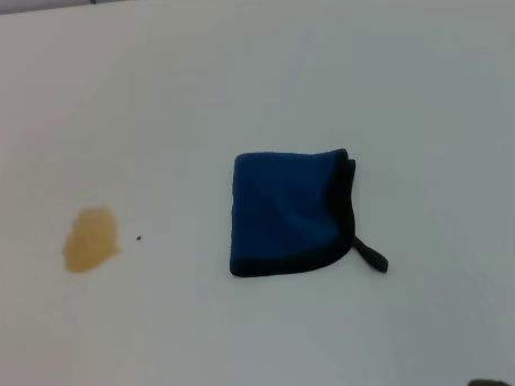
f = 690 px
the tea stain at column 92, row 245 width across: 1.7 inches
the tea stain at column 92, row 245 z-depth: 23.7 inches
